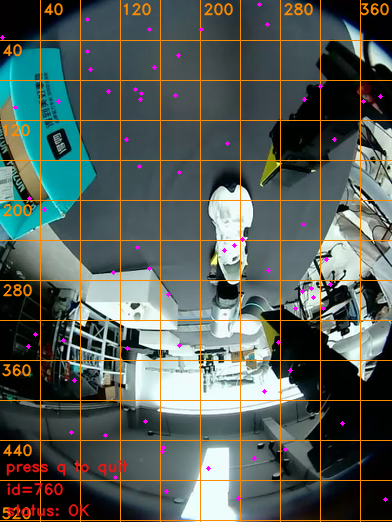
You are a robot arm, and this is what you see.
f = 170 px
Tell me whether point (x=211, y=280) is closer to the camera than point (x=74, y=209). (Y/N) N
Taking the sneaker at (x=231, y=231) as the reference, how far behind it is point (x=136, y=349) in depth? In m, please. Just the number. 2.707
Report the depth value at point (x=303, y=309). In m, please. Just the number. 1.849
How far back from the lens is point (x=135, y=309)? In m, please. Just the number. 0.760
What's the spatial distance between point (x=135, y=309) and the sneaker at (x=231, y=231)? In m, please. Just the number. 0.641
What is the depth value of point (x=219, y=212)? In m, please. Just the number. 0.360
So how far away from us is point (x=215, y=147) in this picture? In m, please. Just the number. 0.309
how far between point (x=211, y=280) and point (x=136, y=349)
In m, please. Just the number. 3.575
